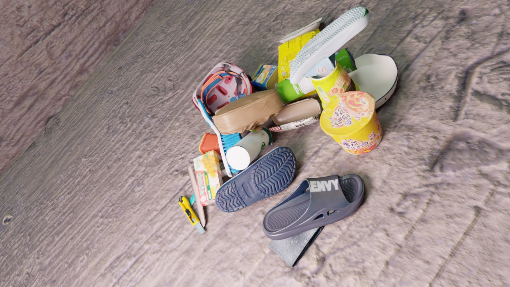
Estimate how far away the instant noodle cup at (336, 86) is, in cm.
96.7
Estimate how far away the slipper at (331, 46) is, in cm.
88.9
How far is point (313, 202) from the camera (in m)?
0.82
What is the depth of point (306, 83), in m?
1.03
